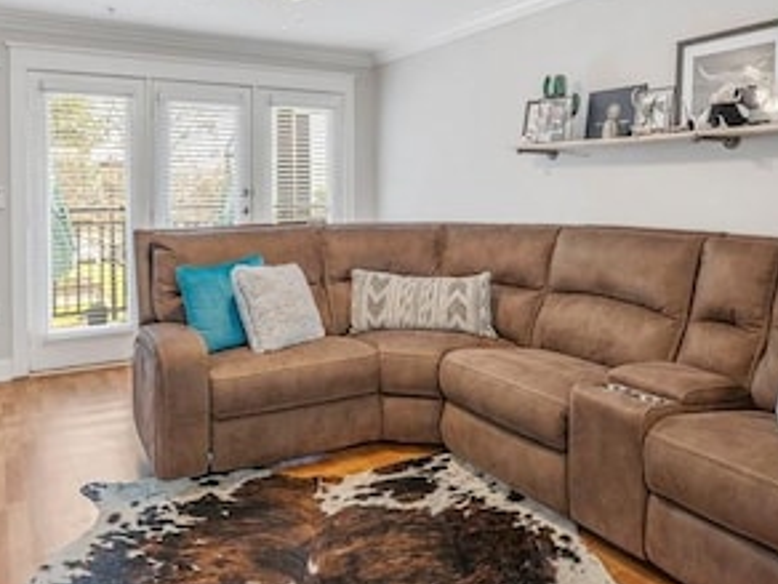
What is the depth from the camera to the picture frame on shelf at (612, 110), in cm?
369.5
